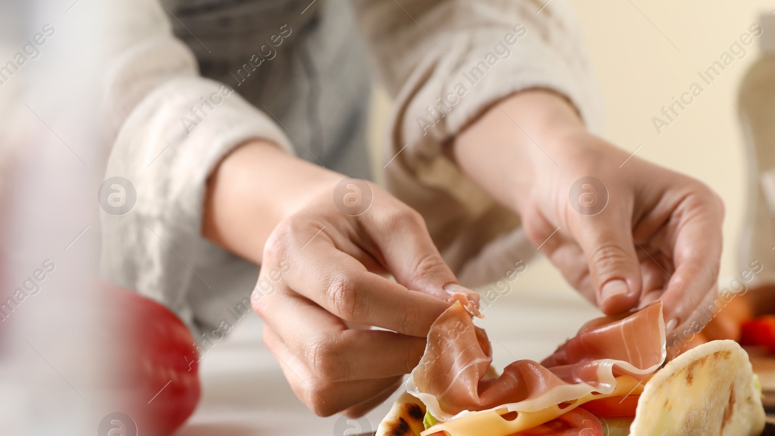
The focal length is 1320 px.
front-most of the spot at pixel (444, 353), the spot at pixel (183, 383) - The spot at pixel (444, 353)
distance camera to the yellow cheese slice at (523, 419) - 60.2cm
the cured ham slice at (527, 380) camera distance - 62.1cm
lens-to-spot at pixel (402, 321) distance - 61.4cm
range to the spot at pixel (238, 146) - 79.3cm
